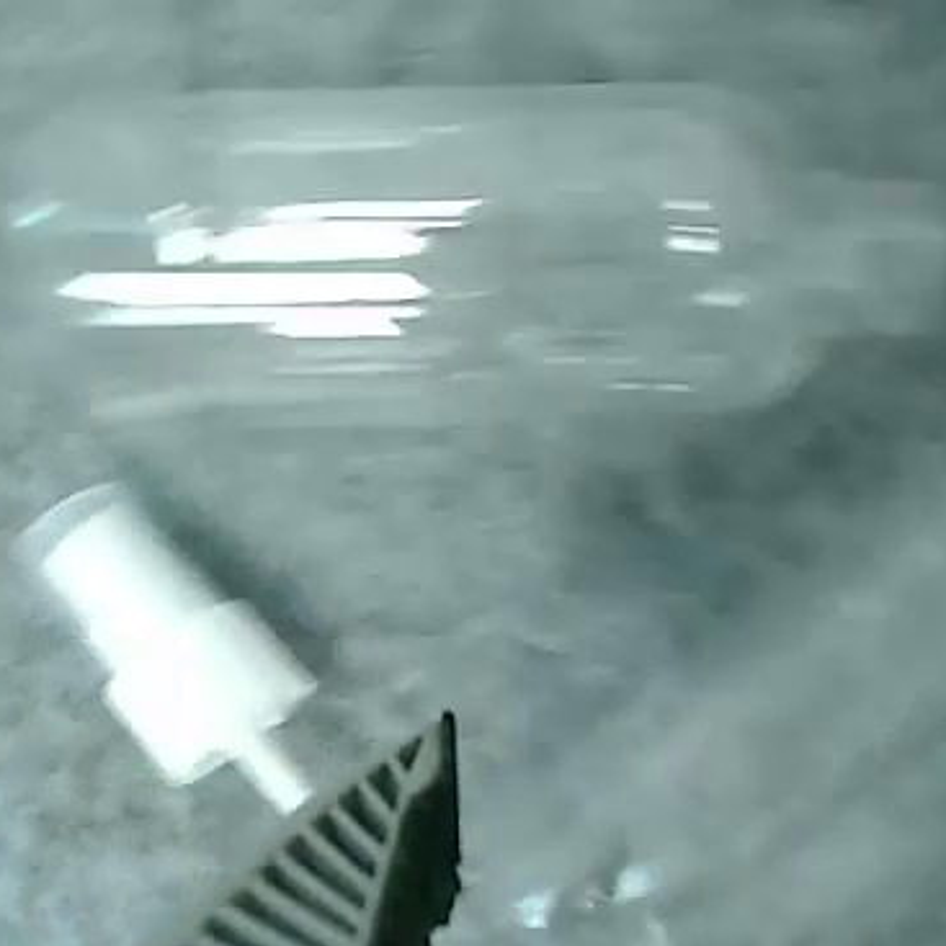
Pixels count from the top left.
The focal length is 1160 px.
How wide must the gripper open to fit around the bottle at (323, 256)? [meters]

0.048 meters.

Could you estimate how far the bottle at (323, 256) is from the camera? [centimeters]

17.6 centimeters.

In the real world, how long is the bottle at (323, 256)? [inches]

5.4 inches.

